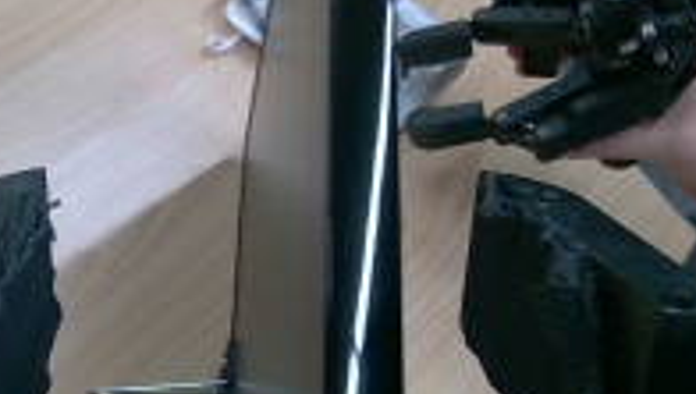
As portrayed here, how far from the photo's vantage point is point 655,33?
1.207 ft

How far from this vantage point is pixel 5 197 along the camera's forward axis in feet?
0.296

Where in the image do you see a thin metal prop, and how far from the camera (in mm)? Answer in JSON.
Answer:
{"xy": [154, 392], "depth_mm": 382}

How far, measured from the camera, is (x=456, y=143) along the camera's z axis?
0.415 m

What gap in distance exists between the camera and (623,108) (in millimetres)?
399

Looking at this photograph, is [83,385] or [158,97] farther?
[158,97]

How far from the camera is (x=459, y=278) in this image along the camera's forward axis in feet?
1.670

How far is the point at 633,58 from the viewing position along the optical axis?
397 mm

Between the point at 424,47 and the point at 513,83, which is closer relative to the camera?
the point at 424,47

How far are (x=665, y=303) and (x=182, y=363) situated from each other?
1.141 feet

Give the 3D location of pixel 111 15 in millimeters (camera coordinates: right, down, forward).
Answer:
(-143, -111, 453)

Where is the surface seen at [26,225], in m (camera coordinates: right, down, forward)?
(-0.039, 0.003, 0.088)

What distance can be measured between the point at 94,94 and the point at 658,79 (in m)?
0.287

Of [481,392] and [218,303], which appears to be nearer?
[218,303]

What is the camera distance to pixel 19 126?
15.69 inches

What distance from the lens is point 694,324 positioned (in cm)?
7.7

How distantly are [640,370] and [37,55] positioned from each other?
0.408 m

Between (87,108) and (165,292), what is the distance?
0.115 m
